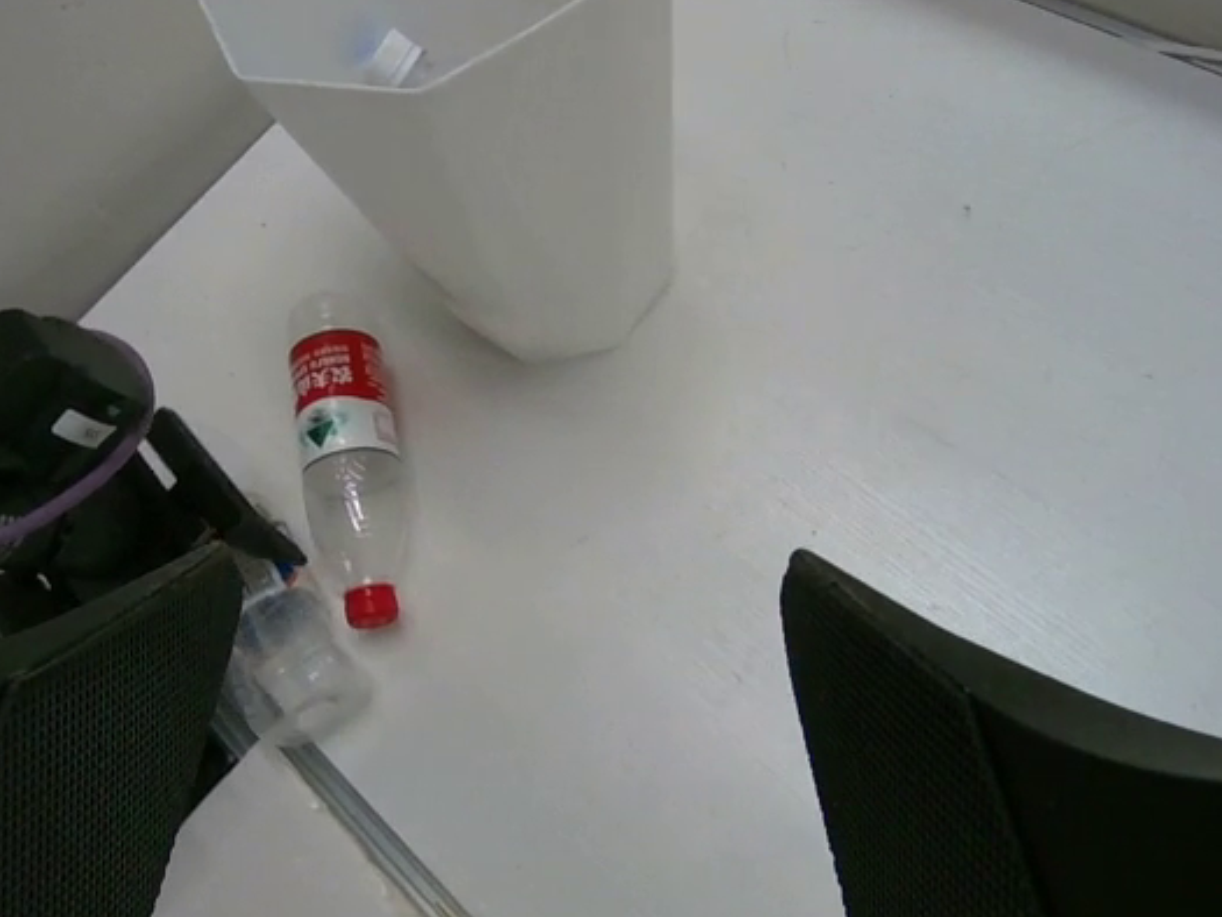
As far as I can tell, the printed label at column 340, row 387 is 582 millimetres from the camera.
The real width of the printed label at column 340, row 387 is roughly 59 millimetres.
From where the picture was taken, the red cap is about 542 millimetres away.
